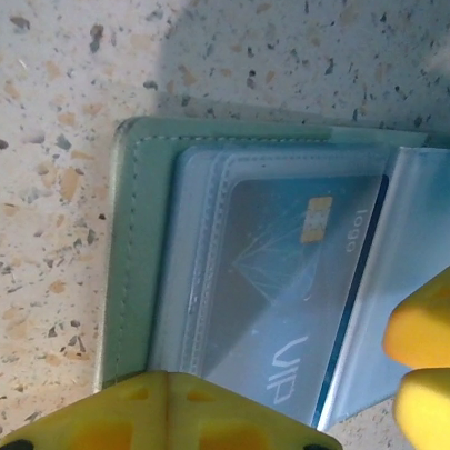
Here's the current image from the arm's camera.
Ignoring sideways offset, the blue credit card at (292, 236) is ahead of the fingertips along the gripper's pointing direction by 0.8 in.
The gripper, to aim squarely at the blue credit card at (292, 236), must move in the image up.
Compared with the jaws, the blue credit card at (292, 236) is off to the right.
